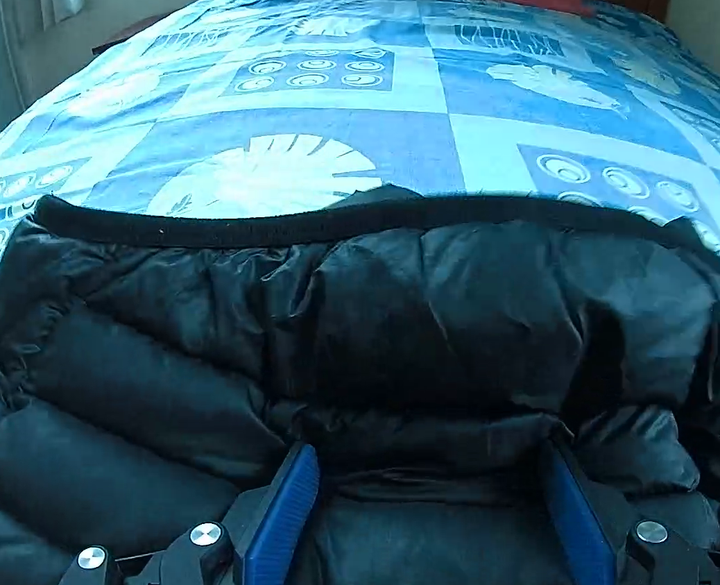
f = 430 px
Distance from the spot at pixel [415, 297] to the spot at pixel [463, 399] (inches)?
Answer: About 1.2 inches.
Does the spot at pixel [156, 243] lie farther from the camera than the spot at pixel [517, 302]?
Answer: yes
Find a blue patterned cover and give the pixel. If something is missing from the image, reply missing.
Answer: [425, 107]
